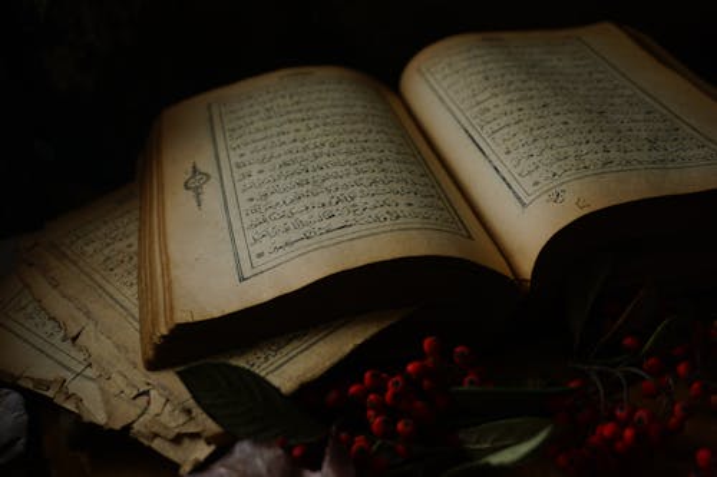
real length of the green leaf seen at <247, 404> (centimetres): 7
real length of the cluster of red berries seen at <400, 407> (centimetres): 9
width of the aged paper page seen at <111, 325> in scene (centimetres): 15
measured depth of the cluster of red berries seen at <400, 407> (centimetres): 48
